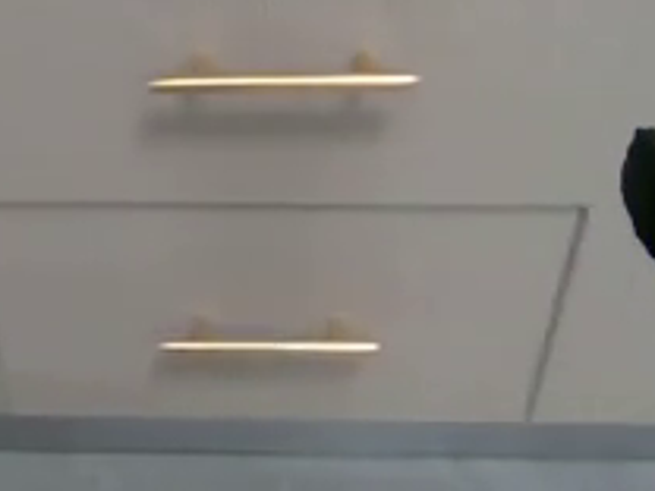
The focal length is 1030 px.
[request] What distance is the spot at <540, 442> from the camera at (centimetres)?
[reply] around 90.9 centimetres
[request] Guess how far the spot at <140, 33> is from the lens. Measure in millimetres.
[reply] around 570 millimetres
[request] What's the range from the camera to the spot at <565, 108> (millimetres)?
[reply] around 635 millimetres
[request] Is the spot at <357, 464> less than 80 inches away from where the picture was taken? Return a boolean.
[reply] true
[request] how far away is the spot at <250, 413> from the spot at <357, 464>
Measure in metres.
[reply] around 0.130 metres
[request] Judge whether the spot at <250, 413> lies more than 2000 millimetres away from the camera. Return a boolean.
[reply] false
